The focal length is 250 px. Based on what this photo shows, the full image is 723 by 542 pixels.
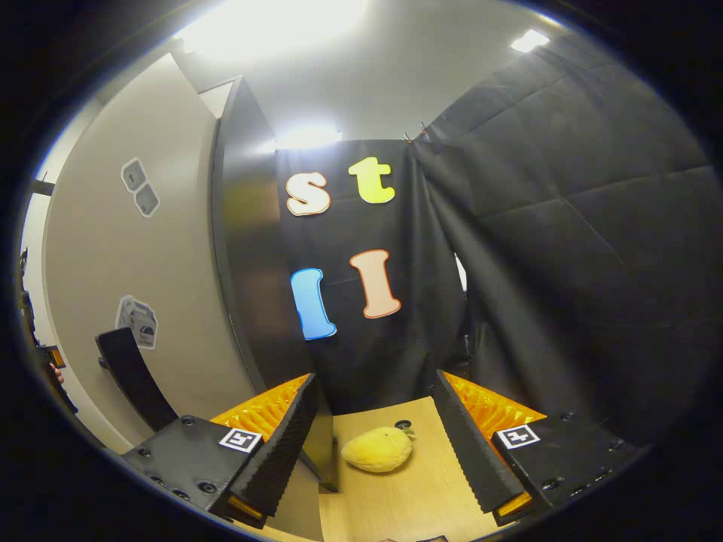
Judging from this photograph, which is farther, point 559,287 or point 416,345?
point 416,345

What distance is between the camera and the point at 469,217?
32.58 inches

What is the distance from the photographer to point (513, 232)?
2.042 ft

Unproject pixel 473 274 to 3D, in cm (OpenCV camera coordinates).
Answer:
(43.6, 1.3, 86.8)

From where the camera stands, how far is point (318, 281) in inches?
35.72

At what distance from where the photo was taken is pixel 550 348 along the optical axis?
52.3cm

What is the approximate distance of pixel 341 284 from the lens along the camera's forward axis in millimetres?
975

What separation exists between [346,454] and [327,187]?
1110 mm

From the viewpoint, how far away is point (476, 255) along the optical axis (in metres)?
0.836

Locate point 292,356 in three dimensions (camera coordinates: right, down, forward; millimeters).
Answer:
(-144, 198, 453)

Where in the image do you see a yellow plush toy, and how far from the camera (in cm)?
[378,450], 42.9 cm

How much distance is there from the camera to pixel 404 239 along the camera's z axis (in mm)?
1075

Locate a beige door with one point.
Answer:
[168, 256]

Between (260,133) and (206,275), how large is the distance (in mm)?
419

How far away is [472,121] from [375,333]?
104.8 centimetres

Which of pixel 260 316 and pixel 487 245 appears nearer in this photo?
pixel 260 316

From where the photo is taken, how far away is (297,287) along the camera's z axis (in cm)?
87.9

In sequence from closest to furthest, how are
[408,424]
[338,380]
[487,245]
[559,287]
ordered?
1. [559,287]
2. [408,424]
3. [487,245]
4. [338,380]

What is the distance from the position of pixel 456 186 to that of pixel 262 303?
84.9 centimetres
